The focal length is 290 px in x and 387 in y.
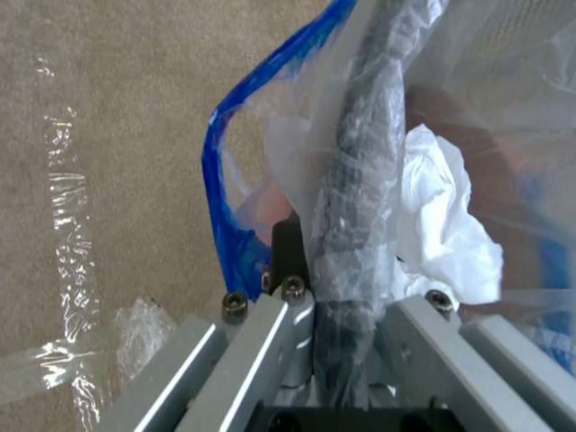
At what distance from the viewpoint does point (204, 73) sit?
1.561ft

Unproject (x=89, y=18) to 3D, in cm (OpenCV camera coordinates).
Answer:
(-29.5, -22.2, 43.3)

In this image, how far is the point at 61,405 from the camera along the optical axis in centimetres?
36.4

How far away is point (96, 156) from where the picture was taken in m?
0.416

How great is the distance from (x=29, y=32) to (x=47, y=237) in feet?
0.718

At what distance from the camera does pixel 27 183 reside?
0.385m

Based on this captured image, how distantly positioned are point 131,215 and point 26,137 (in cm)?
15.1

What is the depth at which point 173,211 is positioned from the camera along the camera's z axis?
43.6 cm

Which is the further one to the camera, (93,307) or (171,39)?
(171,39)

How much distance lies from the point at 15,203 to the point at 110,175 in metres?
0.113

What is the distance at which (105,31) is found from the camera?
43.8 cm

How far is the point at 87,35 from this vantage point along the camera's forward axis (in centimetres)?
42.9

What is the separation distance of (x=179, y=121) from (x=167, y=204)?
0.327 ft

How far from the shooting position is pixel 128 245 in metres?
0.414

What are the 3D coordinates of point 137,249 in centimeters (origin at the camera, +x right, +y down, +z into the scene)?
(-21.4, 3.5, 41.6)

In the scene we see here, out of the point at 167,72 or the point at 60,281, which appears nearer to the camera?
the point at 60,281

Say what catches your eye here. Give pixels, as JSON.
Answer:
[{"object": "white tissue", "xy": [444, 228]}]
